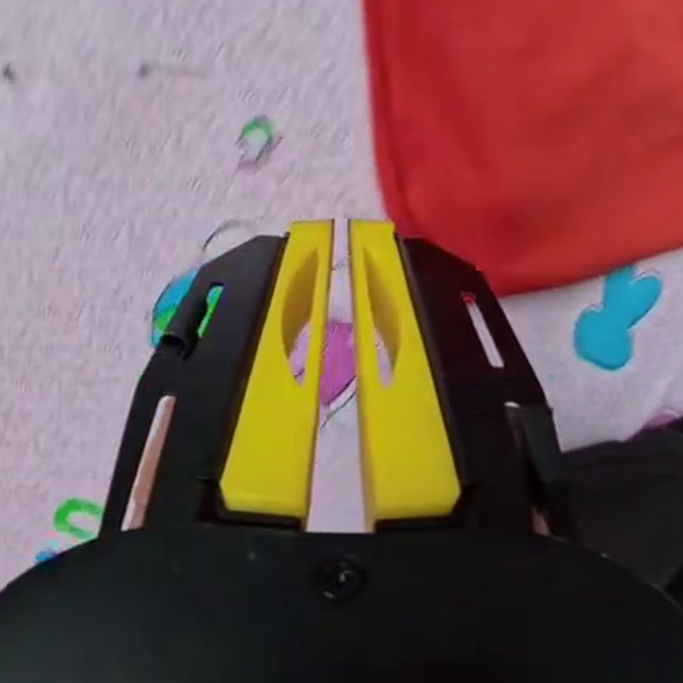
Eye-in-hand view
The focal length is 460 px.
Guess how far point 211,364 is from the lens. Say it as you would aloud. Eight centimetres
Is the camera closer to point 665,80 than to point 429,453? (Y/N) N
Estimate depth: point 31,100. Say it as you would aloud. Sixteen centimetres
